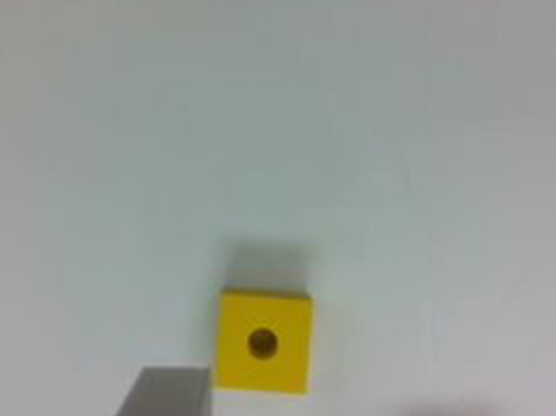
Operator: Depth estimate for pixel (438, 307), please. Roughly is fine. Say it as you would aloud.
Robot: Forty centimetres
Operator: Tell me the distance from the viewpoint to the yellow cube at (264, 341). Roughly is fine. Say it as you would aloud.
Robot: Thirty-eight centimetres
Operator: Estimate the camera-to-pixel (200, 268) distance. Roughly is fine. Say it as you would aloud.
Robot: Thirty-nine centimetres
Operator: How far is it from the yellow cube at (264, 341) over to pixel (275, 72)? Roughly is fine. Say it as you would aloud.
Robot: Fifteen centimetres
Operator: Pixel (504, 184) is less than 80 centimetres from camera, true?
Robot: Yes
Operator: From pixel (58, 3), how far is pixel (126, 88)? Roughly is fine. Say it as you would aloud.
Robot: Six centimetres
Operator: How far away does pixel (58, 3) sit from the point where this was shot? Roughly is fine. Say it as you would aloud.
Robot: Thirty-nine centimetres
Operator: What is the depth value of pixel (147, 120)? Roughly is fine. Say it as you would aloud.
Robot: Thirty-nine centimetres
